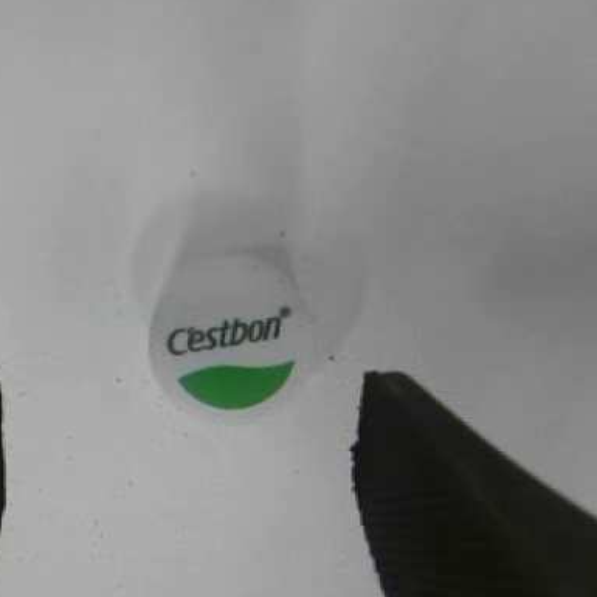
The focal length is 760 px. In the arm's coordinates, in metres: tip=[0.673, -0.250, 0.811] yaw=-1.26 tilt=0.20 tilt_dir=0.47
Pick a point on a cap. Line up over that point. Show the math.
Cap: pixel (228, 327)
Going straight down, the gripper lands at: (185, 409)
Gap right in the picture ≈ 0.007 m
Gap up in the picture ≈ 0.016 m
Picture right, in the arm's axes = (cos(yaw), sin(yaw)) = (cos(-1.26), sin(-1.26)) = (0.306, -0.952)
Picture up, in the arm's axes = (-sin(yaw), cos(yaw)) = (0.952, 0.306)
Move = gap right × picture right + gap up × picture up = 0.007 × (0.306, -0.952) + 0.016 × (0.952, 0.306) = (0.017, -0.002) m
Target = tip + move = (0.673, -0.250) + (0.017, -0.002) = (0.690, -0.252) m
Distance to move = √(0.017² + (-0.002)²) = 0.017 m
Lined up already (within 0.02 m)? 0.017 < 0.02, so yes
